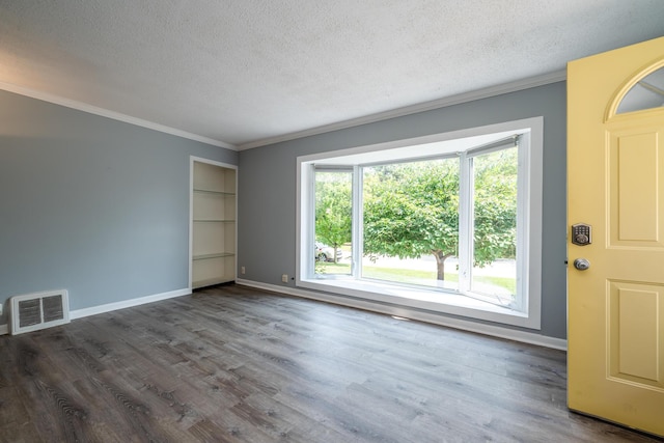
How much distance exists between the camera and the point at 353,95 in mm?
3033

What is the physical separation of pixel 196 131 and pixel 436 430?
4586 mm

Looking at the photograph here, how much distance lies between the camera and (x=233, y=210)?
525 cm

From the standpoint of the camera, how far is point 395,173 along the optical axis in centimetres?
407

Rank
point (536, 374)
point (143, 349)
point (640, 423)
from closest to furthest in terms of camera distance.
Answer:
point (640, 423) < point (536, 374) < point (143, 349)

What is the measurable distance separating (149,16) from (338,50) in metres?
1.31

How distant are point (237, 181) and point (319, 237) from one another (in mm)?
1945

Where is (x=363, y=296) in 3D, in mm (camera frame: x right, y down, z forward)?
(425, 1003, 3729)

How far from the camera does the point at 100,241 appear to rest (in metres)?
3.47

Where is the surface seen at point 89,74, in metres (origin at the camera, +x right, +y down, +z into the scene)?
(-2.26, -1.38, 2.59)

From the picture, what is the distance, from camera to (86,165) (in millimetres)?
3365

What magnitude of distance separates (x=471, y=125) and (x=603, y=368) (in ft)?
7.60

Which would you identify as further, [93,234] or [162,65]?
[93,234]

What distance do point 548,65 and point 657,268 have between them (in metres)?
1.84

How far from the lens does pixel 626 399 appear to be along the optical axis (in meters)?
1.56

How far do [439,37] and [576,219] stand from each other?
1549 mm

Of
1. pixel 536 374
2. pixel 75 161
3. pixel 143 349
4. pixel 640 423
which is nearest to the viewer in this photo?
pixel 640 423

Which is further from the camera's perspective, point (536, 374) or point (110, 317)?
point (110, 317)

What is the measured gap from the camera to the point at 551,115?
2553 millimetres

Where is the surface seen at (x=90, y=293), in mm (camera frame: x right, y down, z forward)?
(-2952, 876, 3398)

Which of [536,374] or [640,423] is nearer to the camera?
[640,423]

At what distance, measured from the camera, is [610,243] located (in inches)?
63.4

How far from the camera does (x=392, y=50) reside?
2193mm
